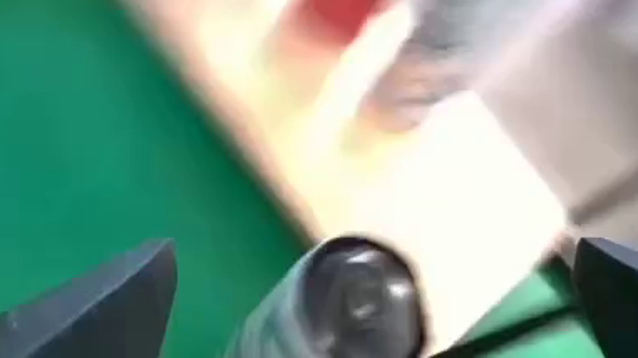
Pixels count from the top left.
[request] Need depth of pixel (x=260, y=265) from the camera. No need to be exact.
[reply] It's 35 centimeters away.
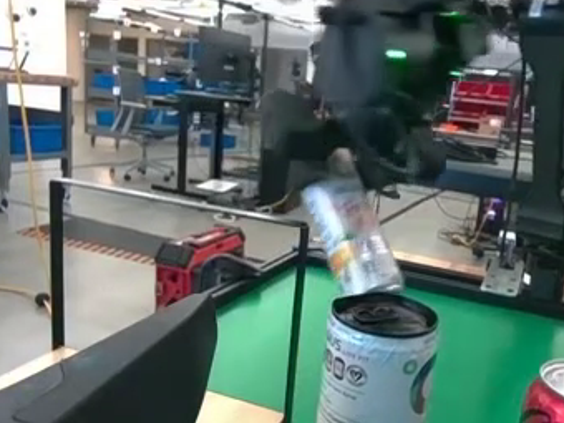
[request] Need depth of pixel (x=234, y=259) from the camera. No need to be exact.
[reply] It's 73 centimeters away.
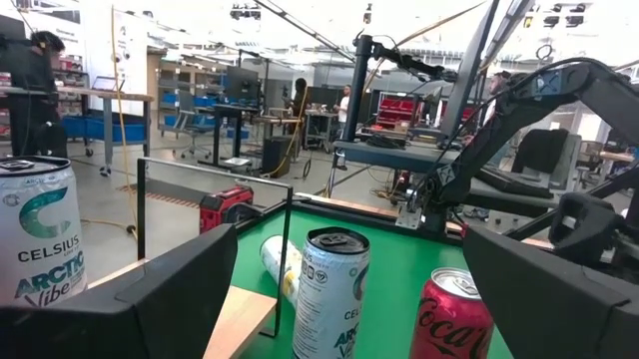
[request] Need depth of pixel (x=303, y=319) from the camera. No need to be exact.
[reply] It's 27 centimeters away.
